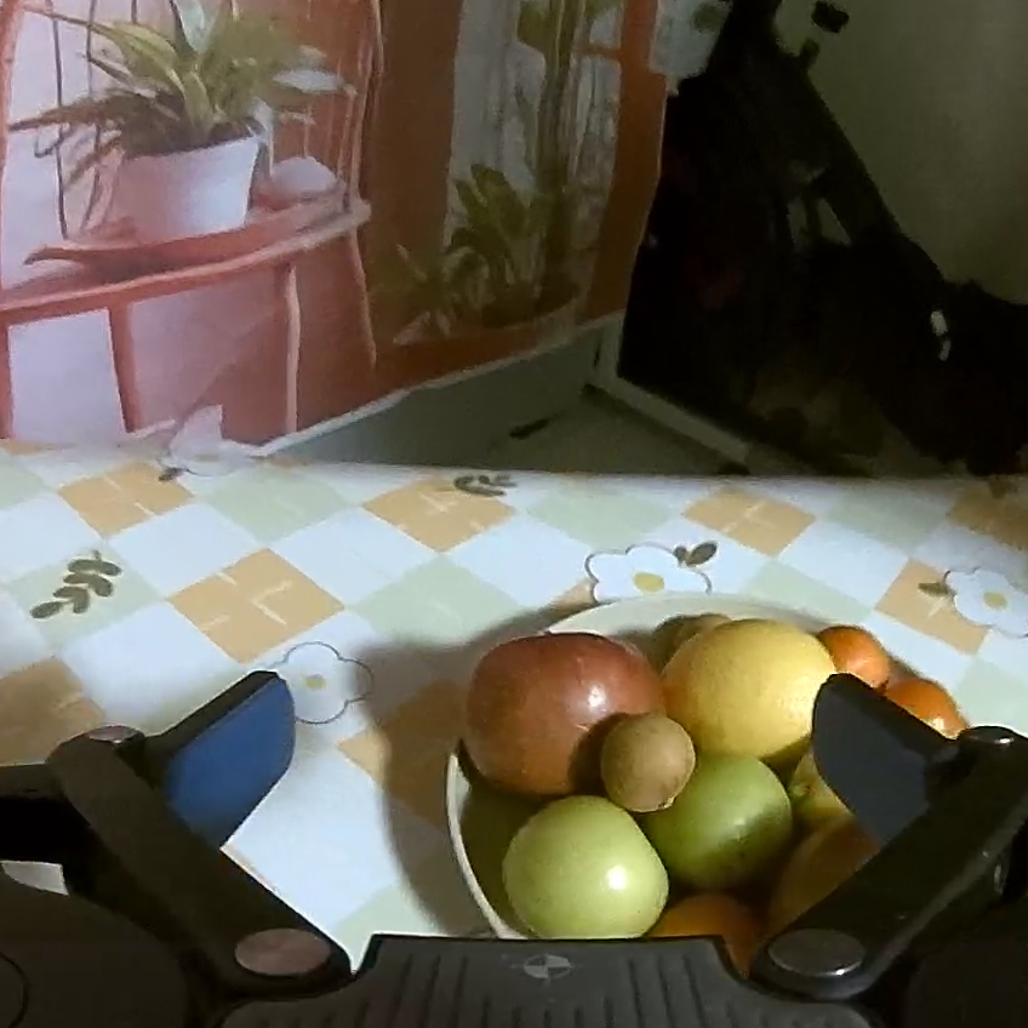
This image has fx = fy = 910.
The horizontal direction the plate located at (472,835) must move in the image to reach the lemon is right.
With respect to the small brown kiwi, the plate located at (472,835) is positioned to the left in the frame.
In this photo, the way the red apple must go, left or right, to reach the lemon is right.
